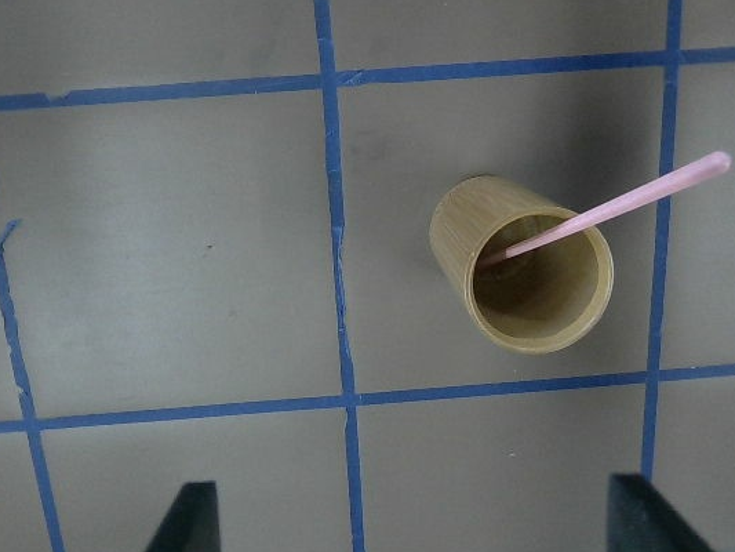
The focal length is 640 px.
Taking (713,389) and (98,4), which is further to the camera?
(713,389)

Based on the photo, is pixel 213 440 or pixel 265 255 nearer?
pixel 265 255

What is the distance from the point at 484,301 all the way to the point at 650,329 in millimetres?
160

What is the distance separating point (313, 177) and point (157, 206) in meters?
0.112

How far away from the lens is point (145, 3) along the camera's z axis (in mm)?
412

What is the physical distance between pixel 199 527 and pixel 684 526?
3.70 inches

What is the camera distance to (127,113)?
432 millimetres

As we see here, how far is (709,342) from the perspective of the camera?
0.502 metres

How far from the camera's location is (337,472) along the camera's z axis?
0.519m

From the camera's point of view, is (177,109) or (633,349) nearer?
(177,109)

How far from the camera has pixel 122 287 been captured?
0.467 m

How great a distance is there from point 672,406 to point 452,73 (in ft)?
1.043

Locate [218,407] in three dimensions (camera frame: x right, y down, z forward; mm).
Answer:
(-116, 102, 498)

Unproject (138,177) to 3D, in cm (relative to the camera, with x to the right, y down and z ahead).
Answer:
(-16.0, -6.9, 44.4)

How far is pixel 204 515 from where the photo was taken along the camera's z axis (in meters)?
0.133

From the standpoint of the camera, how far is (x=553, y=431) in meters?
0.518

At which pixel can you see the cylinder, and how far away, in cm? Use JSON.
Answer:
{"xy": [524, 273], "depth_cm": 44.9}

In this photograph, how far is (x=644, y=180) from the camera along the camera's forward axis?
1.517ft
